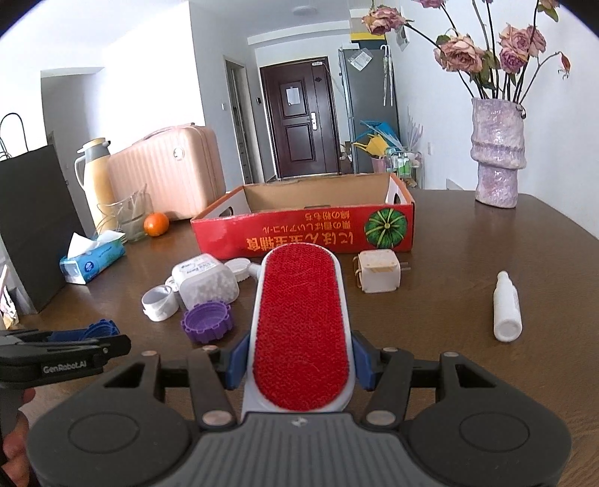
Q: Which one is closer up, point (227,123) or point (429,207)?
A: Point (429,207)
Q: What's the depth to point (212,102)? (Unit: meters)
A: 2.63 meters
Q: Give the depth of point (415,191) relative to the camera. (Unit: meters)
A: 0.64 meters
